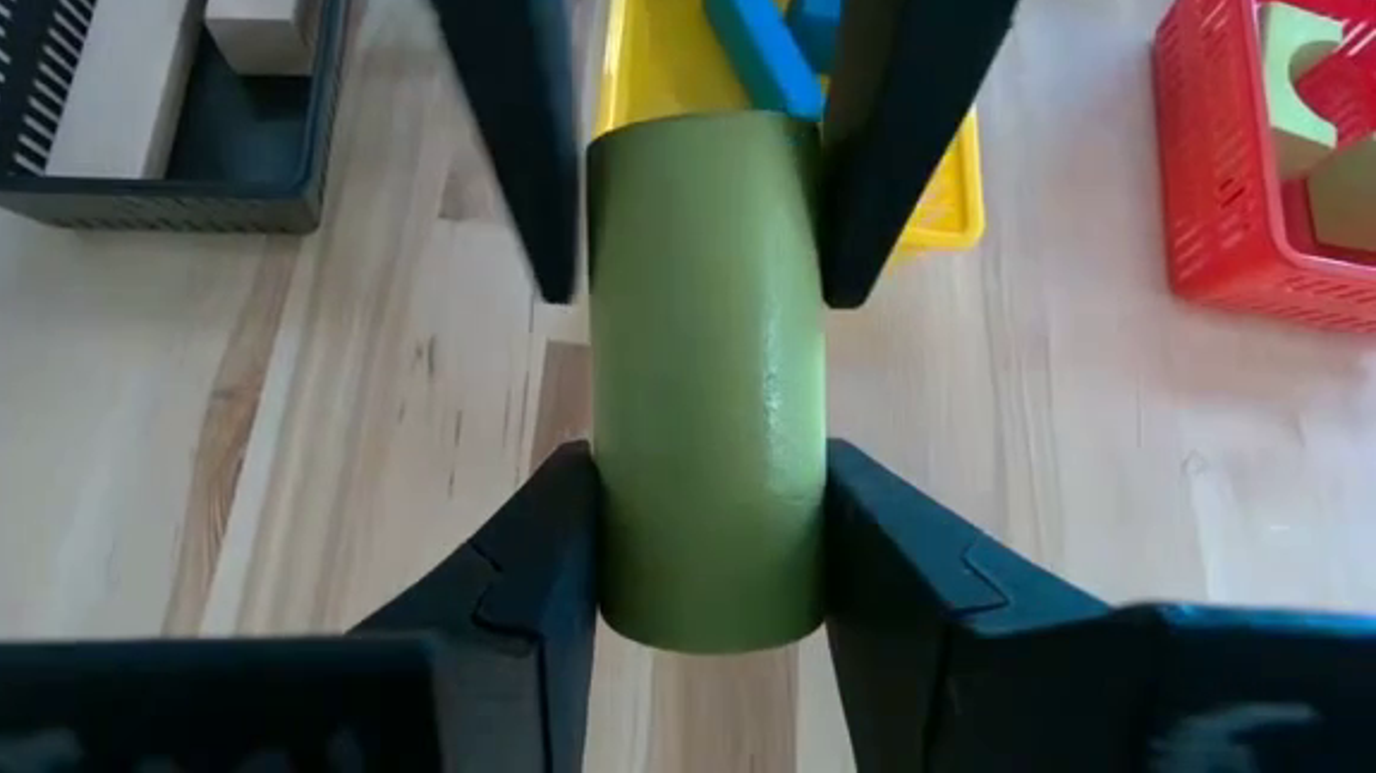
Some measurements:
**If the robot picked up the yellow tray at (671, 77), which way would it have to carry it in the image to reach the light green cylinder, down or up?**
down

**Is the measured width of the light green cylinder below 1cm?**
No

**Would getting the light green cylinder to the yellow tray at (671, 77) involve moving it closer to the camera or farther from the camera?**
farther

